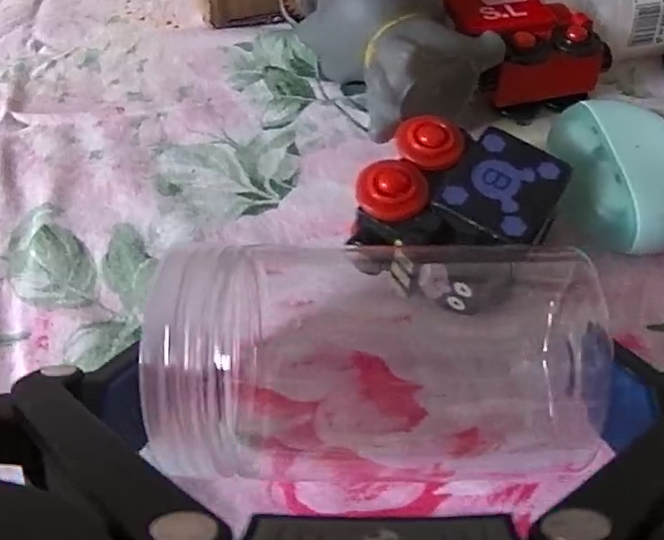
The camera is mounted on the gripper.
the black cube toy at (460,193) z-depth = 17.0 cm
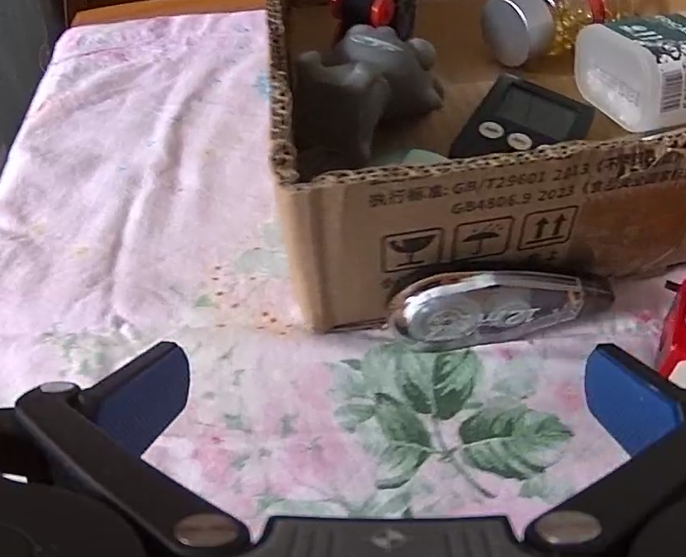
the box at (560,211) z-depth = 19.6 cm
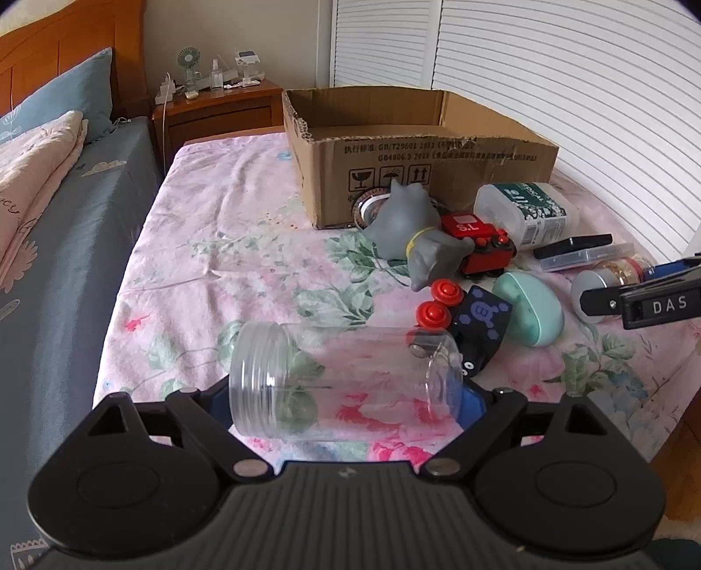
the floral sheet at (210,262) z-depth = 22.8 cm
